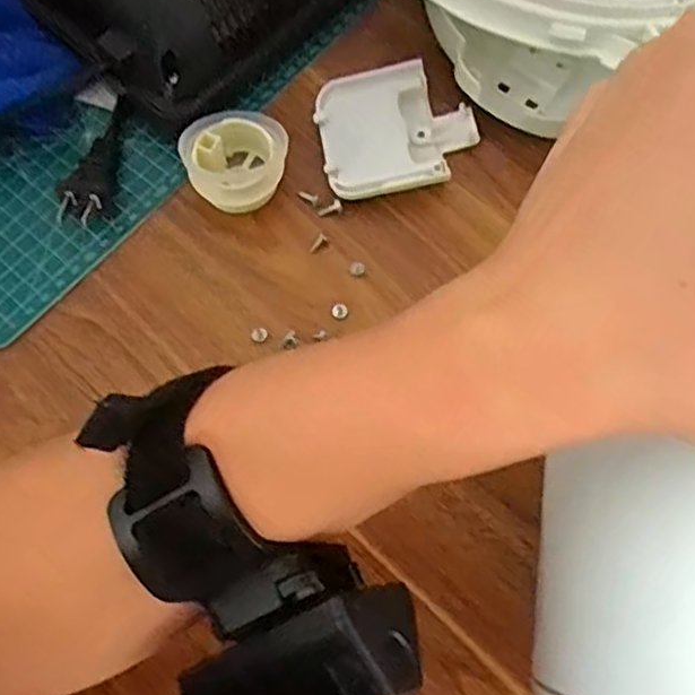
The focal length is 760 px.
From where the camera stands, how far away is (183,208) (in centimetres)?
38.7

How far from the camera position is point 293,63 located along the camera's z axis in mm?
422

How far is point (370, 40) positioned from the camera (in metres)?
0.436

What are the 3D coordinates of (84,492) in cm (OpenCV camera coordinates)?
(-7.1, 3.9, 20.3)

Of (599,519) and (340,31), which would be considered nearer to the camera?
(599,519)

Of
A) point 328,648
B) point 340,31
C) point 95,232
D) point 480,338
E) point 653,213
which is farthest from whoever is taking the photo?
point 340,31

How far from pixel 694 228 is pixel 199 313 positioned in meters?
0.260

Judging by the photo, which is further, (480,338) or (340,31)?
(340,31)

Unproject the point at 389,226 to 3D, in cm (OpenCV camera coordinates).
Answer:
(2.1, -6.0, 38.2)

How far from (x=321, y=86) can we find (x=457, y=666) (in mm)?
291

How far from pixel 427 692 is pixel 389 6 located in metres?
0.360

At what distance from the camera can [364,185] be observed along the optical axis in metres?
0.382

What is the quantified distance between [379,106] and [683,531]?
10.80 inches

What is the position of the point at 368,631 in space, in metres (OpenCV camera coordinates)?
(0.006, 0.074, 0.197)

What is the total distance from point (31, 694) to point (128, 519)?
104 mm

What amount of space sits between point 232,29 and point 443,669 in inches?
12.72

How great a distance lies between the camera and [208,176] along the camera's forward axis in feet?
1.210

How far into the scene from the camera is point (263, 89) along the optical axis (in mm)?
412

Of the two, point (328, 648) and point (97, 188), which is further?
point (97, 188)

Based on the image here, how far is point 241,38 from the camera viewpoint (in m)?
0.401

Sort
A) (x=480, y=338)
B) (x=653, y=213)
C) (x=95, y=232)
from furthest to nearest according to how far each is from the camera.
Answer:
1. (x=95, y=232)
2. (x=480, y=338)
3. (x=653, y=213)

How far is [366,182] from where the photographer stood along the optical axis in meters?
0.383

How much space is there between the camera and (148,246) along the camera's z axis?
0.376m
